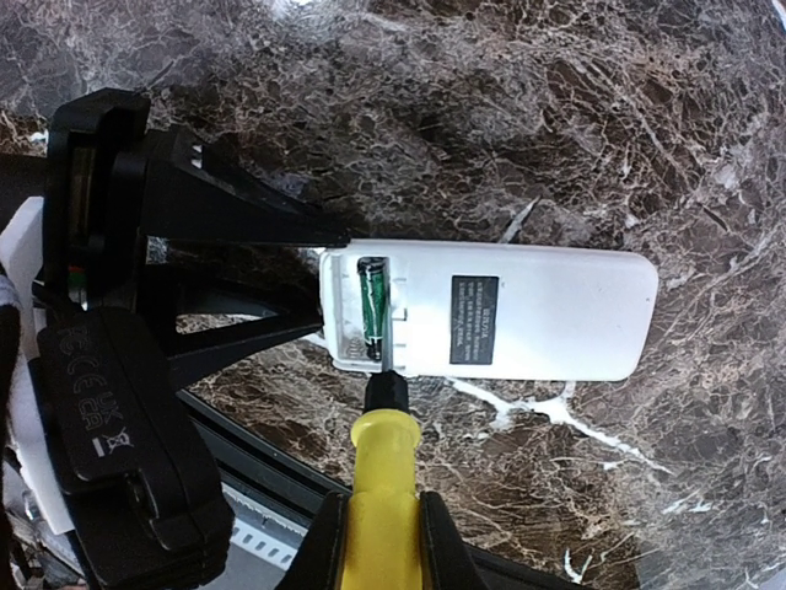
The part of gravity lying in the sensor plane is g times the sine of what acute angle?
24 degrees
